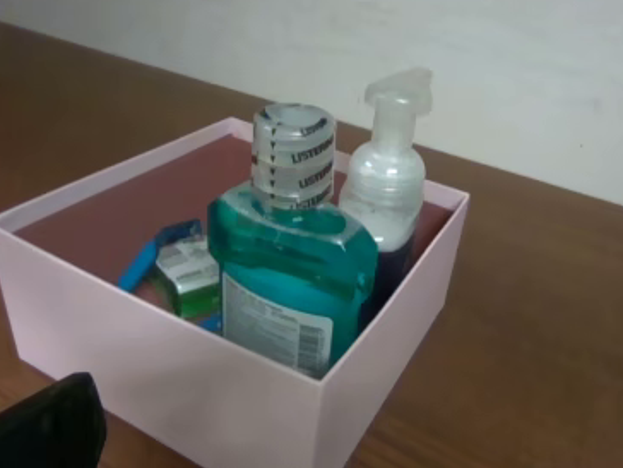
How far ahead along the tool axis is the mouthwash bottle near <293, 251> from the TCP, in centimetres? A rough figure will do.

12cm

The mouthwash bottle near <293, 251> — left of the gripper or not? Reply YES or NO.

YES

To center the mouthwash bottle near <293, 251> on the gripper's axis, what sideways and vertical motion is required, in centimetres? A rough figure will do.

3cm to the left, 4cm down

